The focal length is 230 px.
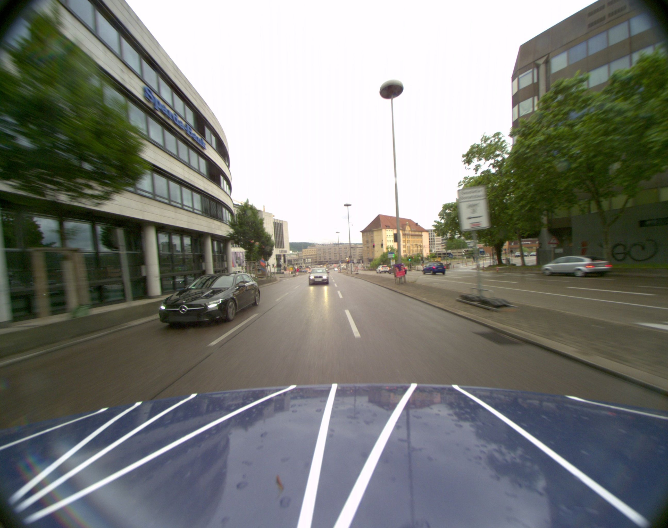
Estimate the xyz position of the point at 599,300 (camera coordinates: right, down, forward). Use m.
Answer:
(9.19, 1.19, 8.16)

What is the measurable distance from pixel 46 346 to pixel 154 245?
12.5 metres

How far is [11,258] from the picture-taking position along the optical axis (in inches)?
362

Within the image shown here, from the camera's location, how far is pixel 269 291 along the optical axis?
643 inches

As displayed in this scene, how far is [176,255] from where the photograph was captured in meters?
19.0

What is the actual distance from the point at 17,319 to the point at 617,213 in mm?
41760

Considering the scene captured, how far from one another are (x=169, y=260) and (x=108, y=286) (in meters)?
5.57

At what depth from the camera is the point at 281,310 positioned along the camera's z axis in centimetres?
892

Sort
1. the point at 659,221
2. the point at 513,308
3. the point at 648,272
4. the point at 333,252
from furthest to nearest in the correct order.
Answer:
the point at 333,252
the point at 659,221
the point at 648,272
the point at 513,308

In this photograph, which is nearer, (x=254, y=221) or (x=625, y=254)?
(x=254, y=221)

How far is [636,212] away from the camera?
20769 mm

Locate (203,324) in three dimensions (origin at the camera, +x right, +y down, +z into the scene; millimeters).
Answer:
(-3401, 1501, 6070)

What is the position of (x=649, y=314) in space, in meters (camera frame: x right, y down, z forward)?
(8.07, 1.23, 6.02)

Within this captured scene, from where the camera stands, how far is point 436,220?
38.2m

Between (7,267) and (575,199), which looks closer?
(7,267)

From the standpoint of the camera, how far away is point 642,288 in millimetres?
10833

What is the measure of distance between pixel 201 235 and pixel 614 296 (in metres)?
27.6

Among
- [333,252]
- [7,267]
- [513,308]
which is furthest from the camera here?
[333,252]

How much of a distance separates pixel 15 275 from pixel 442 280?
893 inches

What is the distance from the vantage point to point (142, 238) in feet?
49.4

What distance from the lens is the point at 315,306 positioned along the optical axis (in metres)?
9.56

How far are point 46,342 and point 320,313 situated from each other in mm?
6375

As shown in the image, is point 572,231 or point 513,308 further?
point 572,231
